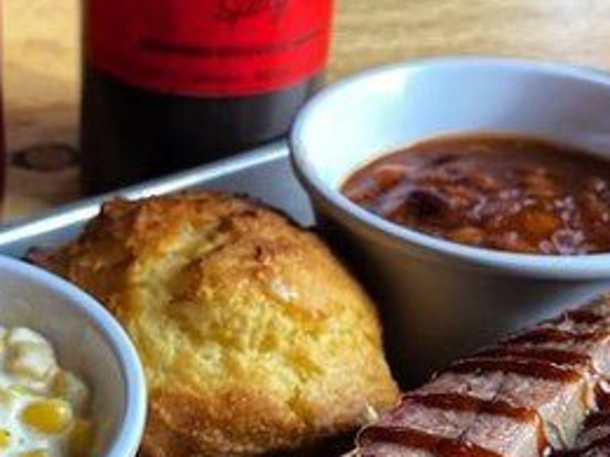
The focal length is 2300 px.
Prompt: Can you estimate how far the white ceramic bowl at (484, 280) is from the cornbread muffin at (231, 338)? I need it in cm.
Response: 5.8 cm.

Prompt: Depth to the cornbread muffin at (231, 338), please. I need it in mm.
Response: 479 mm.

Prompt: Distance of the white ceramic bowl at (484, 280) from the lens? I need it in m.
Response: 0.494 m.

